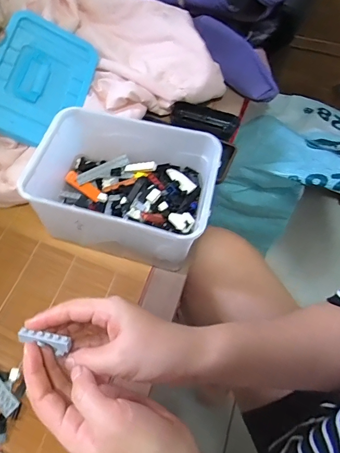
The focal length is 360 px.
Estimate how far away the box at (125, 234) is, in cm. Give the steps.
Endpoints: (22, 171), (209, 217)
Real size ≈ 25.1 cm
Size in the image = √((209 - 22)² + (217 - 171)²) = 193 px
Depth = focal length · real size / size in the image = 360 · 25.1 / 193 = 46.8 cm
